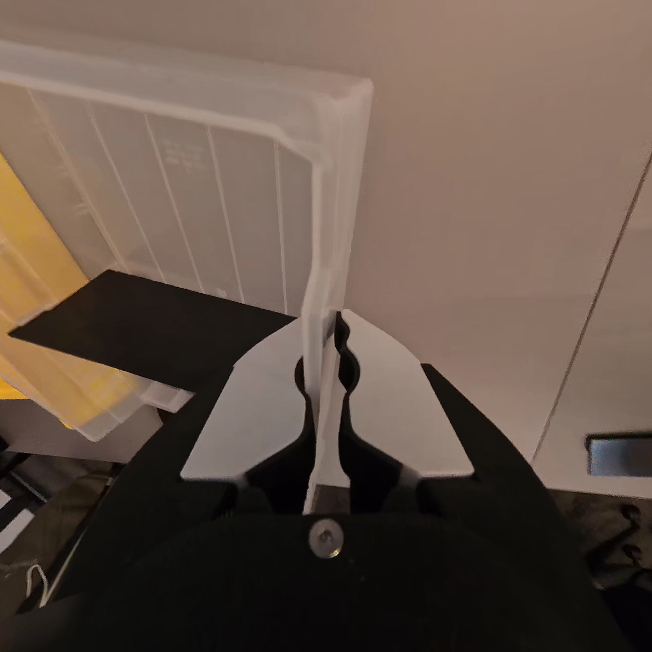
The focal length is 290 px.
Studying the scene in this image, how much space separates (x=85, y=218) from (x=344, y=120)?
0.176 m

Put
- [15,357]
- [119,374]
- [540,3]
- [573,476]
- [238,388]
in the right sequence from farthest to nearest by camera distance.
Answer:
[573,476]
[119,374]
[15,357]
[540,3]
[238,388]

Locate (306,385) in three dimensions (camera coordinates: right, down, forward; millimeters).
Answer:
(-6, 21, 102)

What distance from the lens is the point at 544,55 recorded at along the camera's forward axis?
0.501 ft

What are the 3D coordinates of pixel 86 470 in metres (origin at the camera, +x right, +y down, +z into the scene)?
(-1.225, 0.744, 1.502)

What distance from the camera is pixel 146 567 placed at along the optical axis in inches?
1.82

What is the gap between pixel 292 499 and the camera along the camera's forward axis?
0.182 m

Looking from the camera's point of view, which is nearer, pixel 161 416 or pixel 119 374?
pixel 119 374

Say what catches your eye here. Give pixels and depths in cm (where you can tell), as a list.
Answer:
- black divider panel (133, 326): 19.2 cm
- clear plastic bin (171, 197)
- white table (491, 174): 18.4 cm

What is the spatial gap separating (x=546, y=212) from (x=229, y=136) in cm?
19.4

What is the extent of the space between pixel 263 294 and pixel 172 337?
65 mm

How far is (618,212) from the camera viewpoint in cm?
18.0

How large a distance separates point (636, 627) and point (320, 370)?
1.773m

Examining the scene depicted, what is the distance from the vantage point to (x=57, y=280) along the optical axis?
0.210 metres

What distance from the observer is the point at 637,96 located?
6.03 inches

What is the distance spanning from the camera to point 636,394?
27.2cm

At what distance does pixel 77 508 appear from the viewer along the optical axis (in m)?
0.523

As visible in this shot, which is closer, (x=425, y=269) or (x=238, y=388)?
(x=238, y=388)
